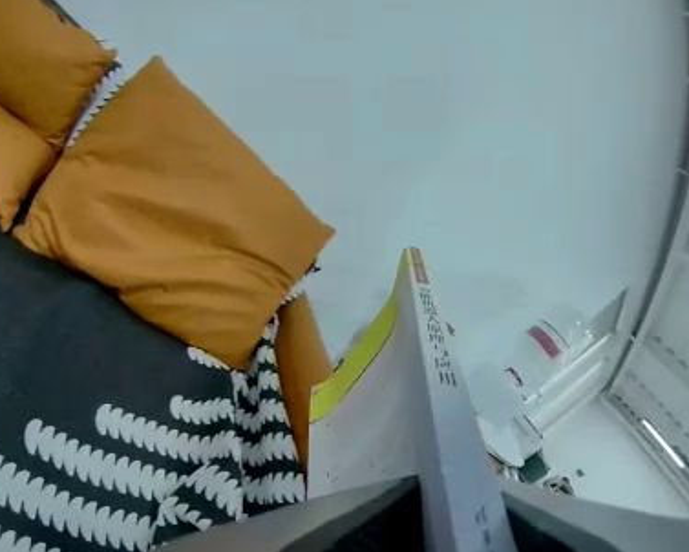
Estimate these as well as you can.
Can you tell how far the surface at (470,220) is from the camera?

924 mm.

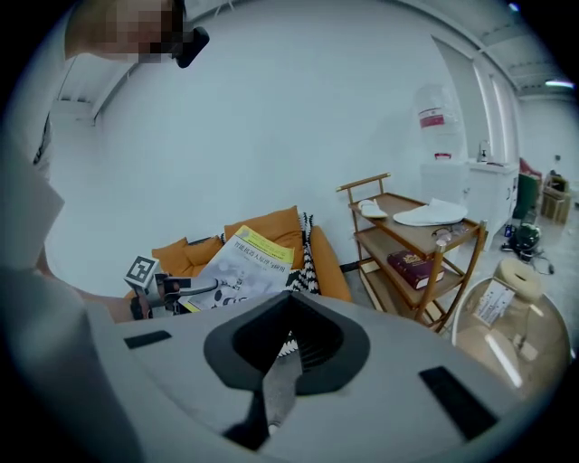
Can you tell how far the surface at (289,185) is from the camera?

919 mm.

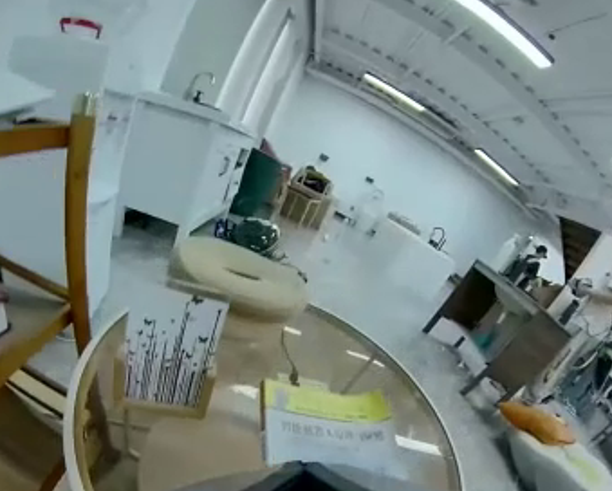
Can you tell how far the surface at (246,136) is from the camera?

1941 mm.

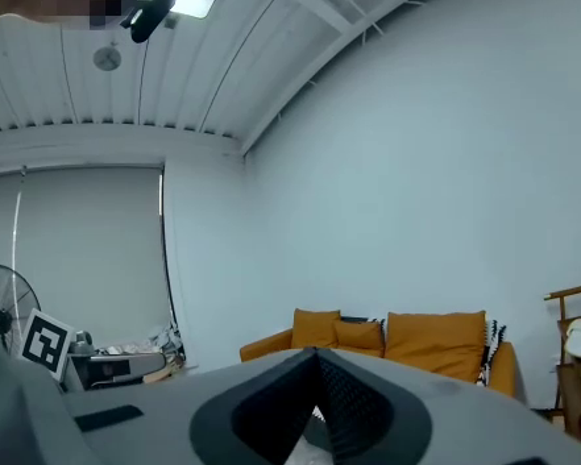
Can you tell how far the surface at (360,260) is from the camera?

1312 mm.

